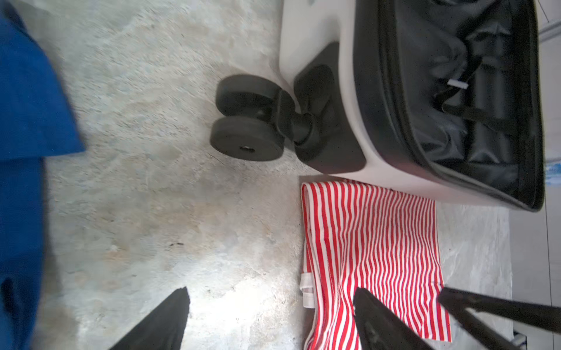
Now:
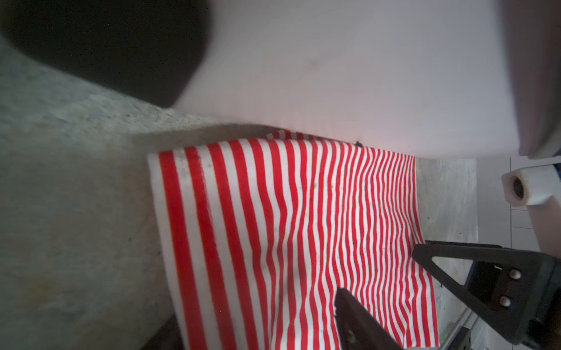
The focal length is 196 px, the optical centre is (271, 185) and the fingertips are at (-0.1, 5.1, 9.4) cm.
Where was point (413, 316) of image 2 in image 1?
[430, 315]
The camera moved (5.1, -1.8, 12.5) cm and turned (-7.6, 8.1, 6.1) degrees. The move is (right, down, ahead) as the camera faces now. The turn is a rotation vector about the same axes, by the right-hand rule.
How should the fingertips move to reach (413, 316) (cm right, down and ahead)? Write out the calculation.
Same point in image 1: (430, 315)
Lens distortion: small
With the camera's turn undone = (430, 315) rotated by (7.6, -8.1, -6.1) degrees = (390, 257)
Disparity in y = 257 - 316 = -59 px
Pixels from centre = 257 - 185 = 72 px
Depth = (focal length × move down - pixels from centre × move ahead) / disparity = (196 × (-1.8) - 72 × 12.5) / (-59) = (-352.8 - 900) / (-59) = -1252.8 / (-59) = 21.2 cm
Right of the camera ≈ 15.5 cm
Down from the camera ≈ 13.2 cm
From the fingertips = (right, down, depth) - fingertips = (15.5, 13.2, 21.2) - (-0.1, 5.1, 9.4) = (15.6, 8.1, 11.8) cm
If I closed now, would that point be between the fingertips? no
